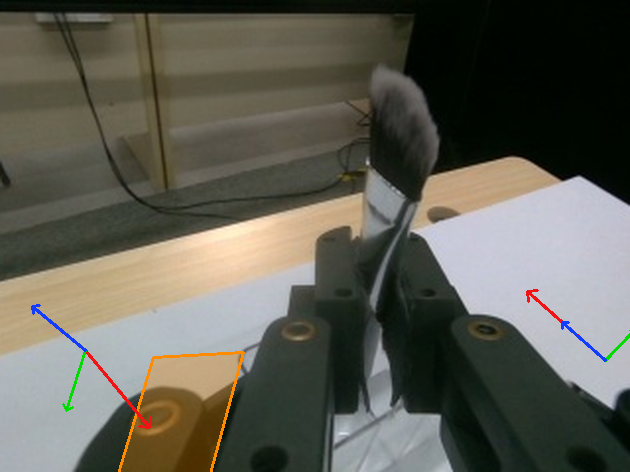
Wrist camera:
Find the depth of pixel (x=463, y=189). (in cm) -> about 57.8 cm
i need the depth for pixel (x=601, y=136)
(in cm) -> about 104.6 cm
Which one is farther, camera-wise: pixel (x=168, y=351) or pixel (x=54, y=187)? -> pixel (x=54, y=187)
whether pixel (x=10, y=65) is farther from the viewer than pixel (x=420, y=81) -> nope
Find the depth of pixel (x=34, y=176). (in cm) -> about 154.6 cm
